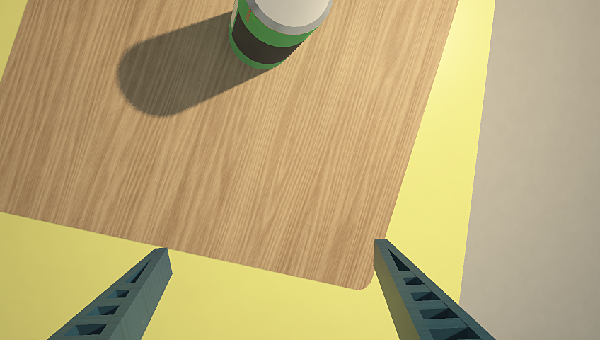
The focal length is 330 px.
point (411,77) L/R of the jaws - right
lateral move to align with point (173,191) - 0.109 metres to the left
range to the can - 0.229 metres
